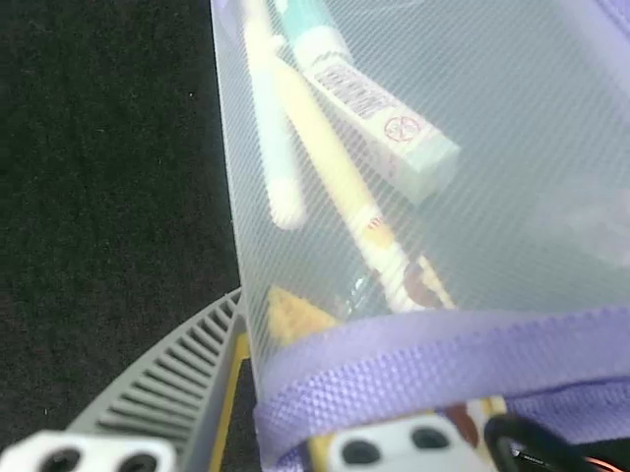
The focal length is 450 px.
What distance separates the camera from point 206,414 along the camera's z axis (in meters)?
0.090

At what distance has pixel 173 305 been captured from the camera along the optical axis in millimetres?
251

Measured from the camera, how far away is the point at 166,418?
8.3cm

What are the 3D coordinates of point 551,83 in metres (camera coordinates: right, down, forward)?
(0.087, -0.052, 0.158)

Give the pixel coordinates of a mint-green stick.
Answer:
[369,92]

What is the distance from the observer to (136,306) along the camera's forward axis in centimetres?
25.2

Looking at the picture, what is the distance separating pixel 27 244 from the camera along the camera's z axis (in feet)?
0.803

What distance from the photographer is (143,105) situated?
8.90 inches

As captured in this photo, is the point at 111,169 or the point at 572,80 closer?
the point at 572,80

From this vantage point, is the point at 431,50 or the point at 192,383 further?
the point at 431,50

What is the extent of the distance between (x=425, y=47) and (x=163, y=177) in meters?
0.144

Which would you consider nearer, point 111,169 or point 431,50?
point 431,50

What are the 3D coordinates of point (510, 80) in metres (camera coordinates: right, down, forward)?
(0.072, -0.052, 0.157)

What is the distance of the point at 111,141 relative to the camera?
9.08 inches

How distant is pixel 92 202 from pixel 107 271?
1.54 inches

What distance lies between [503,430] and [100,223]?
0.228 m

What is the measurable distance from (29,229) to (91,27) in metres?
0.111

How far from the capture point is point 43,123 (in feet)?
0.752
